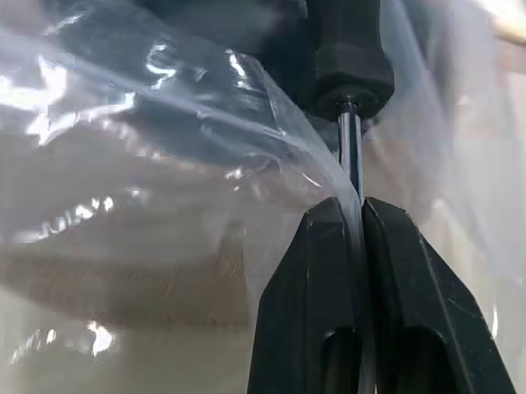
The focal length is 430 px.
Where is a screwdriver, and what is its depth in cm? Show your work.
Pixel: (350, 87)
Opposite edges: (314, 66), (390, 66)
Span in the image = 390 - 314 = 76 px
True span ~ 2.1 cm
Depth = focal length * true span / span in the image = 430 * 2.1 / 76 = 11.9 cm
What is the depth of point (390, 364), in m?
0.066
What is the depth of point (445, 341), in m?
0.060
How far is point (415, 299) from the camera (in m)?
0.065
